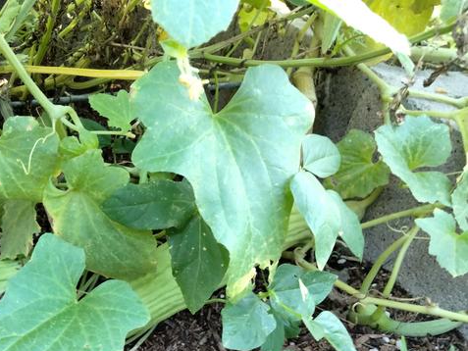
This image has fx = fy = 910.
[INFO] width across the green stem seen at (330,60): 0.3in
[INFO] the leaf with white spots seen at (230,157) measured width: 6.1in
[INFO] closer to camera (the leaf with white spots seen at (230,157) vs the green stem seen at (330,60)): the leaf with white spots
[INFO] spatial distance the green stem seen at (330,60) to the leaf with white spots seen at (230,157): 11.8in
